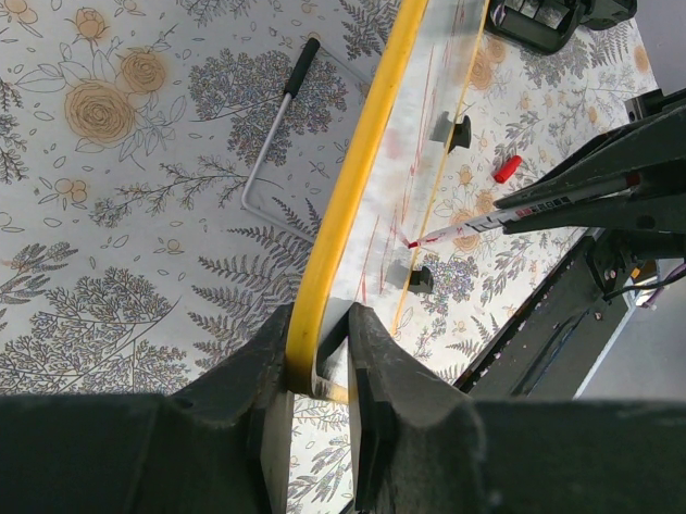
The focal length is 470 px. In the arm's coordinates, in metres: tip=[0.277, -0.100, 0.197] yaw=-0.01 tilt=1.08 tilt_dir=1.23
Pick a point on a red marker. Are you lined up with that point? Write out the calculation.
Red marker: pixel (509, 168)
Spot straight below the gripper: (184, 314)
Error right in the picture ≈ 0.324 m
Error up in the picture ≈ 0.149 m
Picture right, in the arm's axes = (cos(yaw), sin(yaw)) = (cos(-0.01), sin(-0.01)) = (1.000, -0.010)
Picture up, in the arm's axes = (-sin(yaw), cos(yaw)) = (0.010, 1.000)
Move = error right · picture right + error up · picture up = 0.324 · (1.000, -0.010) + 0.149 · (0.010, 1.000) = (0.325, 0.146) m
Goal = tip + move = (0.277, -0.100) + (0.325, 0.146) = (0.602, 0.046) m
Distance to move = √(0.325² + 0.146²) = 0.356 m
Lined up (within 0.02 m)? 0.356 ≥ 0.02, so no
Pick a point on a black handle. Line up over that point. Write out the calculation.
Black handle: pixel (310, 49)
Spot straight below the gripper: (184, 314)
Error right in the picture ≈ 0.086 m
Error up in the picture ≈ 0.207 m
Picture right, in the arm's axes = (cos(yaw), sin(yaw)) = (cos(-0.01), sin(-0.01)) = (1.000, -0.010)
Picture up, in the arm's axes = (-sin(yaw), cos(yaw)) = (0.010, 1.000)
Move = error right · picture right + error up · picture up = 0.086 · (1.000, -0.010) + 0.207 · (0.010, 1.000) = (0.088, 0.206) m
Goal = tip + move = (0.277, -0.100) + (0.088, 0.206) = (0.365, 0.106) m
Distance to move = √(0.088² + 0.206²) = 0.224 m
Already lined up (within 0.02 m)? 0.224 ≥ 0.02, so no
